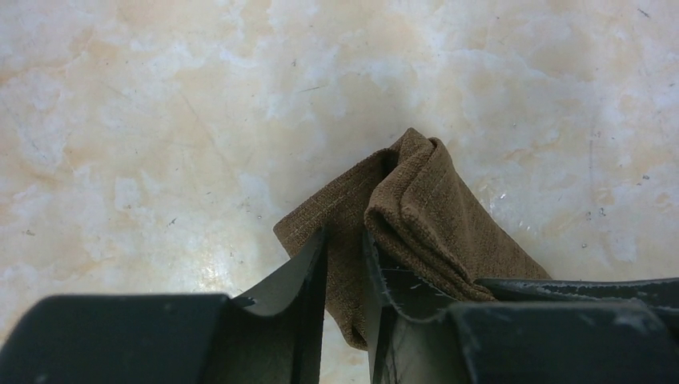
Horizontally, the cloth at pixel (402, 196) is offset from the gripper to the right.
